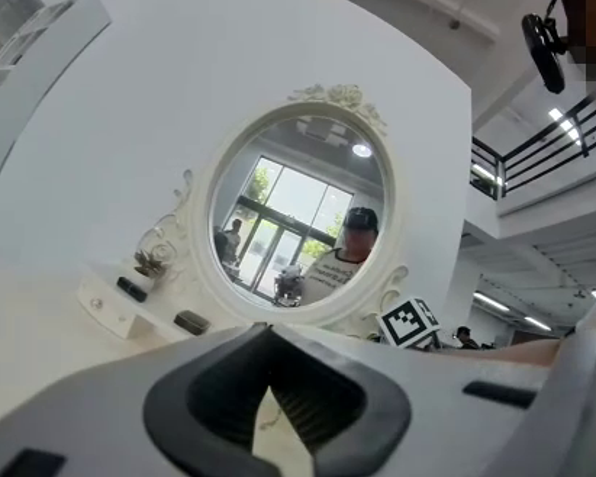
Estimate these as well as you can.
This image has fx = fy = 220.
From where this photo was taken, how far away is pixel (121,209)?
49.3 centimetres.

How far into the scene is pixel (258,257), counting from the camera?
It's 54.1 centimetres away.

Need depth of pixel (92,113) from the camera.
54.5 centimetres from the camera.

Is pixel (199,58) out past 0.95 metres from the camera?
No

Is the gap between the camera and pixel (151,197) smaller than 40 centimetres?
No

